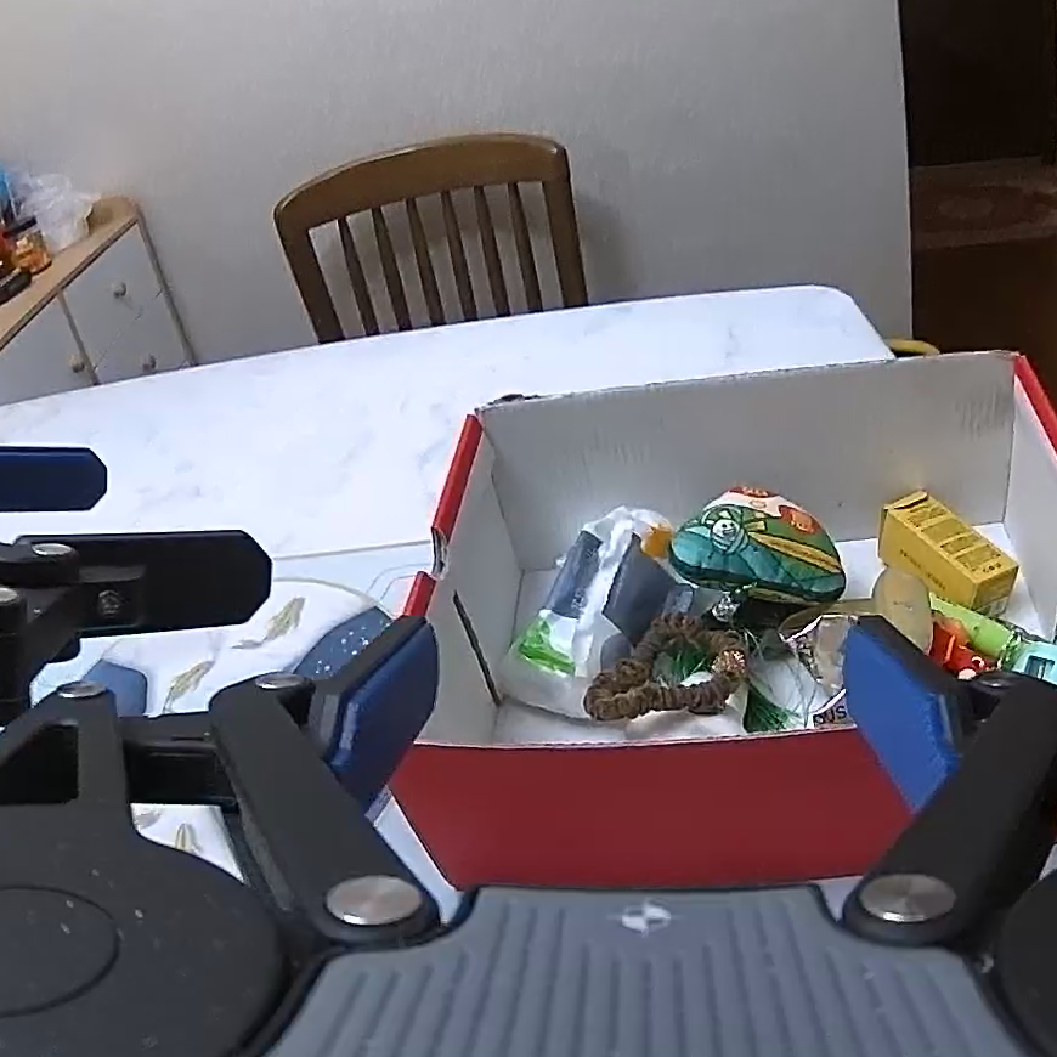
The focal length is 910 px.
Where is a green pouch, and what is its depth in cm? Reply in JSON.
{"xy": [756, 554], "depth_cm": 39.7}
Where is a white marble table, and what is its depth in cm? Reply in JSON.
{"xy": [288, 396], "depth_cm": 73.9}
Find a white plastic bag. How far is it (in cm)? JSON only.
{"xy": [586, 615], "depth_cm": 40.6}
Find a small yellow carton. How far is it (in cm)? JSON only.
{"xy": [944, 548], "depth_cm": 42.1}
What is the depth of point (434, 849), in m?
0.325
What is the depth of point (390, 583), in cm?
51.9
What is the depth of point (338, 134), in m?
1.349
